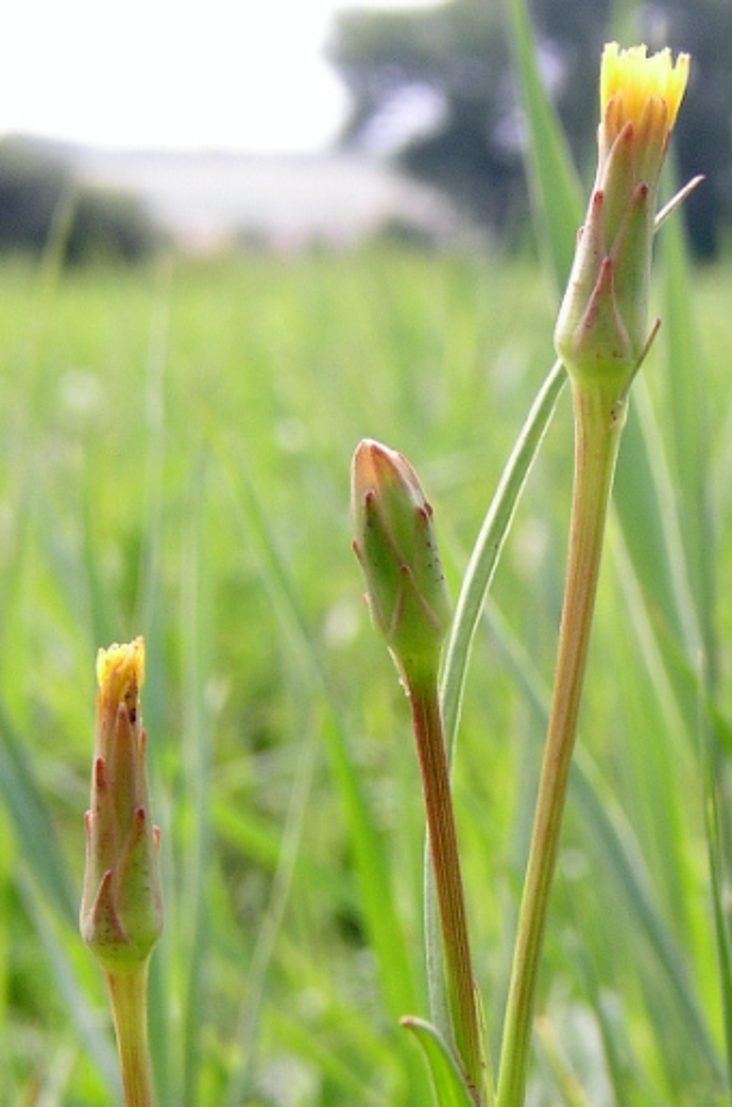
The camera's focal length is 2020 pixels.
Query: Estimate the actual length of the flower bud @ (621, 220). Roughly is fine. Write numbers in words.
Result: Three centimetres.
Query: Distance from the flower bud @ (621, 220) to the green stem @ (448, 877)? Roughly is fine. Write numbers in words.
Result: Five centimetres.
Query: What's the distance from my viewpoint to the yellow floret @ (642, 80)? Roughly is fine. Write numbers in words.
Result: Sixteen centimetres.
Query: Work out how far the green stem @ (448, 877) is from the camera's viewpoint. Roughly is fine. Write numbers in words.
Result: Sixteen centimetres.
